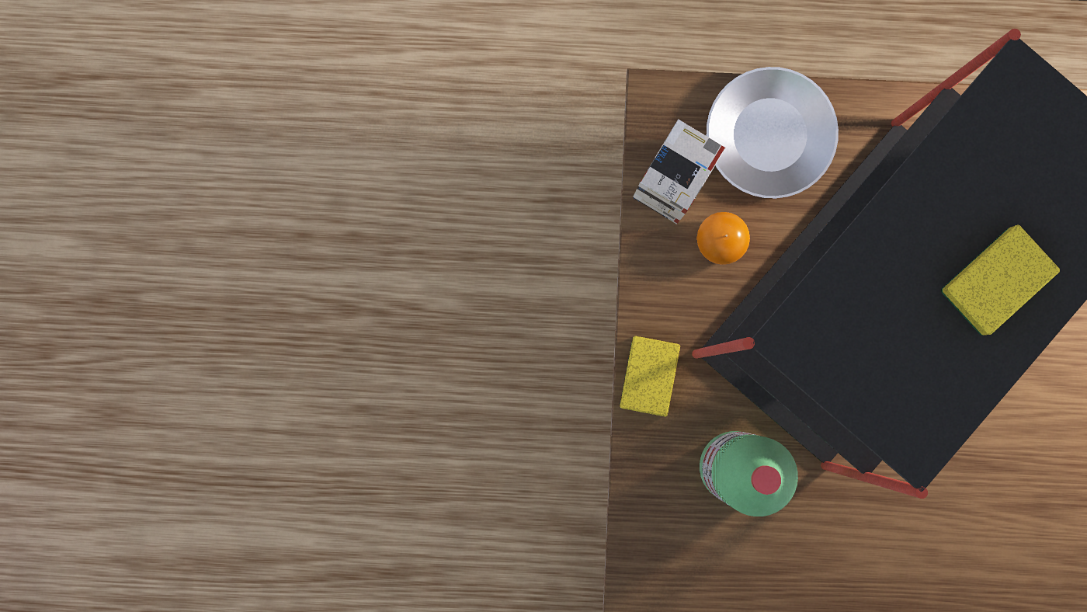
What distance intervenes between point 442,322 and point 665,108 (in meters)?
0.757

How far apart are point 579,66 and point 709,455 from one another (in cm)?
95.7

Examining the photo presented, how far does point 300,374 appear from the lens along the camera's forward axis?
9.283 feet

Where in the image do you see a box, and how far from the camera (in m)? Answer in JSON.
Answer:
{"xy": [678, 172], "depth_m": 2.028}

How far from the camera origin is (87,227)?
2.840 m

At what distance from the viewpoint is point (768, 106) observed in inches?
86.46

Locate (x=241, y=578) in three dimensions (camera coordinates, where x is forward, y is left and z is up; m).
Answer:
(2.815, 0.479, -0.433)

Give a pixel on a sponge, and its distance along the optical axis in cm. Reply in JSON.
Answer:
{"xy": [1000, 280], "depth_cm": 160.1}

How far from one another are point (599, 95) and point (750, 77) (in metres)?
0.691

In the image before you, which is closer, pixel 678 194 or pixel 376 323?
pixel 678 194

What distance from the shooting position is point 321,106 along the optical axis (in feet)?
9.347

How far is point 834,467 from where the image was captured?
81.98 inches

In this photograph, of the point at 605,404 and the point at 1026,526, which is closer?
the point at 1026,526

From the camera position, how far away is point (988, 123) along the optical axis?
1.639m

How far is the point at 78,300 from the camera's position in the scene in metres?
2.835

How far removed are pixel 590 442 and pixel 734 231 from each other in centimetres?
77.0

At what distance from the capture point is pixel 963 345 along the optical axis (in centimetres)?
163.0

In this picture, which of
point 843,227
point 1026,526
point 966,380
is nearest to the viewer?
point 966,380

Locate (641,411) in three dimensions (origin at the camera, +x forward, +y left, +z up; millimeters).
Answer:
(2159, -120, -128)
